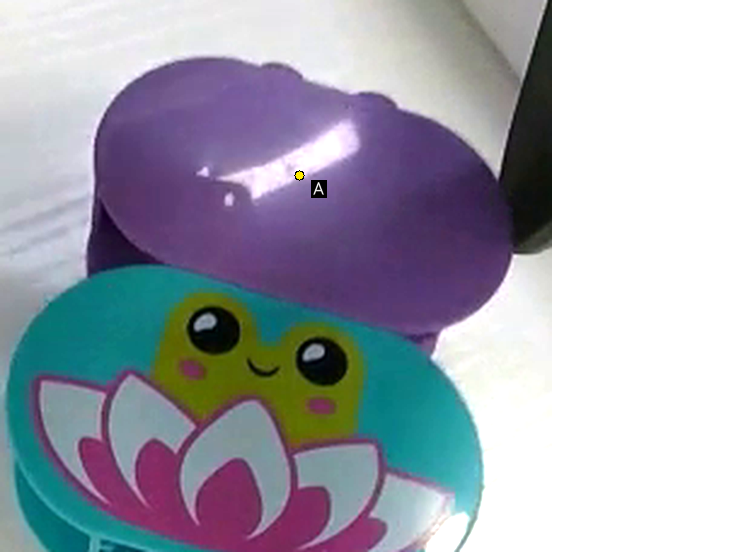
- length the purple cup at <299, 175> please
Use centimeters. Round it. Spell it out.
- six centimetres
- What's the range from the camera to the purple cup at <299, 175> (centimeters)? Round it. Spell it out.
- thirteen centimetres
